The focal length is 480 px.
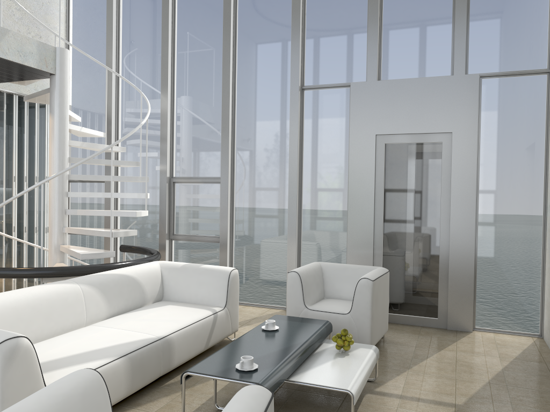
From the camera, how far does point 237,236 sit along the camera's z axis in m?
6.09

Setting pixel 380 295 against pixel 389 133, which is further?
pixel 389 133

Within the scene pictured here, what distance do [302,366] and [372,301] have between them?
120 centimetres

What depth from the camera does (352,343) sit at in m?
3.40

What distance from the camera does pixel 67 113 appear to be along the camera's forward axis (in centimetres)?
537

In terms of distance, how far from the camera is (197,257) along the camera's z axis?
20.7 feet

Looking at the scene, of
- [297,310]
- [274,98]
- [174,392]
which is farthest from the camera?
[274,98]

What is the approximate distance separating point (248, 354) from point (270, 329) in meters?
0.56

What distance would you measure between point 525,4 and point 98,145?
5.02m

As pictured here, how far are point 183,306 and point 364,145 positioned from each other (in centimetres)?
265

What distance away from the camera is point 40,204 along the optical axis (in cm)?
681

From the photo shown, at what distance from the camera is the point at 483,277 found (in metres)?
5.05

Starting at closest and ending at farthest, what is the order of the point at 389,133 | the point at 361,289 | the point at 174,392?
1. the point at 174,392
2. the point at 361,289
3. the point at 389,133

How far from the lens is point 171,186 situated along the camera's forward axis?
6395 millimetres

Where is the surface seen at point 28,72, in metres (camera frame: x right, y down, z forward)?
(-2.68, -1.46, 5.18)

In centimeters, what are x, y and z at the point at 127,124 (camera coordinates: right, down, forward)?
(-207, -114, 668)

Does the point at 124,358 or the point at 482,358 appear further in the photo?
the point at 482,358

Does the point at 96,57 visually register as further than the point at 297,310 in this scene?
Yes

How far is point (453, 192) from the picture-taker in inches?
198

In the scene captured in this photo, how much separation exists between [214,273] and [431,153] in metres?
2.65

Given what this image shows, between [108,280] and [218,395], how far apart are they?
137cm

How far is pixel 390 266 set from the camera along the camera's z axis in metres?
5.32

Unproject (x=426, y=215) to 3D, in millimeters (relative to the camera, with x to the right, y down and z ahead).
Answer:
(1647, 108, 5169)
